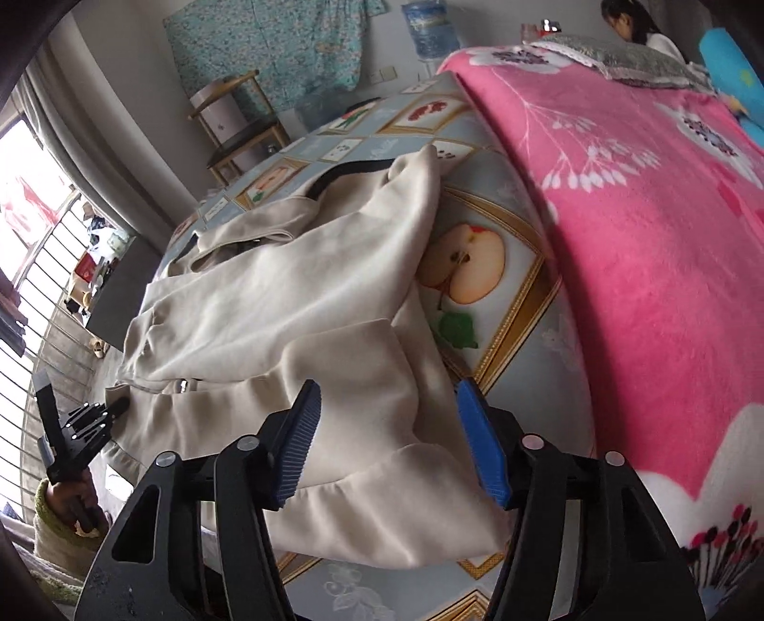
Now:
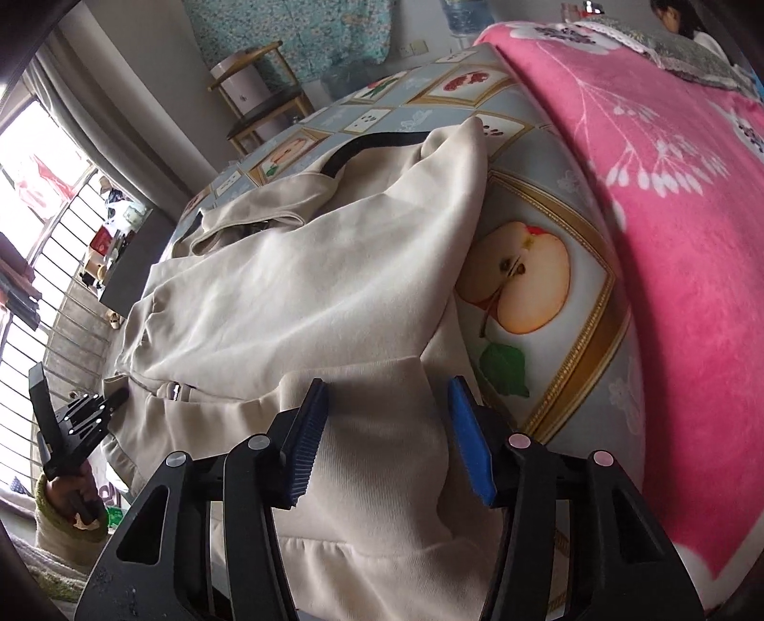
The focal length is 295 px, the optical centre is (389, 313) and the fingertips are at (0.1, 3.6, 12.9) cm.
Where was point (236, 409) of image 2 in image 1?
[246, 386]
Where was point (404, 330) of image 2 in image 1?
[378, 307]
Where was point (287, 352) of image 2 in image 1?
[287, 335]
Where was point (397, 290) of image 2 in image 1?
[372, 281]
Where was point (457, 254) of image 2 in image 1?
[416, 252]
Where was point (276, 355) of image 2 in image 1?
[278, 338]
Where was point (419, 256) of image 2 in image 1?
[387, 256]
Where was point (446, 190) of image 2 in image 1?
[407, 205]
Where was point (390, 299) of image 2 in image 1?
[367, 287]
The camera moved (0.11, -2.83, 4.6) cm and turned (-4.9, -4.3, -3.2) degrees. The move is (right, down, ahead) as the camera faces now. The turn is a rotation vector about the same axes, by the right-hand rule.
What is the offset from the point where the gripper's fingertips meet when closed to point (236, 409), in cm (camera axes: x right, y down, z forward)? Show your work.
Match in image 1: (246, 386)
Lens distortion: too large to triangulate
Depth by eye: about 15.6 cm
Right of the camera: about -9.4 cm
Down from the camera: about 5.9 cm
Offset = (right, down, depth) - fingertips = (-9.4, 5.9, 15.6) - (0.1, 3.6, 12.9) = (-9.5, 2.3, 2.7) cm
Between the fingers? no
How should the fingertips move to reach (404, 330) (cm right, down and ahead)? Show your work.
Match in image 1: (378, 307)
Lens distortion: small
With the camera's turn undone = (378, 307) rotated by (4.9, 4.3, 3.2) degrees = (401, 282)
Disparity in y = 282 - 330 = -48 px
Pixels from centre = 282 - 313 = -31 px
Depth = (focal length * move down - pixels from centre * move ahead) / disparity = (295 * (-2.83) - (-31) * 4.6) / (-48) = (-834.85 - (-142.6)) / (-48) = -692.25 / (-48) = 14.4 cm
Right of the camera = (x - centre x) * depth / focal length = (404 - 389) * 14.4 / 295 = 0.7 cm
Down from the camera = (y - centre y) * depth / focal length = (330 - 313) * 14.4 / 295 = 0.8 cm
Offset = (right, down, depth) - fingertips = (0.7, 0.8, 14.4) - (0.1, 3.6, 12.9) = (0.6, -2.8, 1.5) cm
Between the fingers? no
